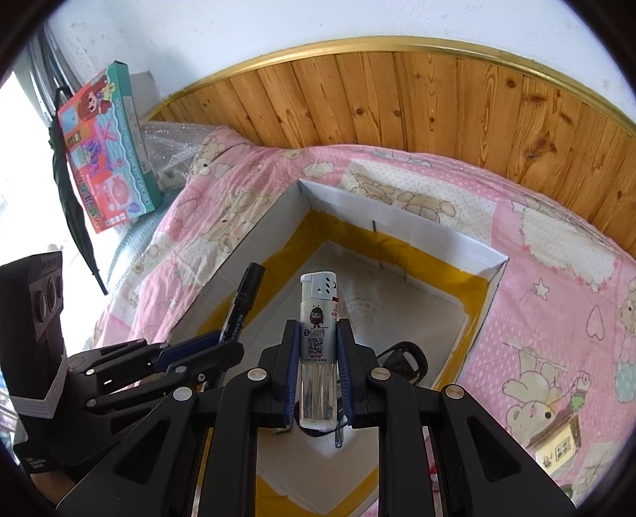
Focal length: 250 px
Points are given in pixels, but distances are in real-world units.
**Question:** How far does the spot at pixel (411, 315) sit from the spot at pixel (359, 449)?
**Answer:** 167 millimetres

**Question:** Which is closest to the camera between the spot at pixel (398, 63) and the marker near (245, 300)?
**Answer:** The marker near (245, 300)

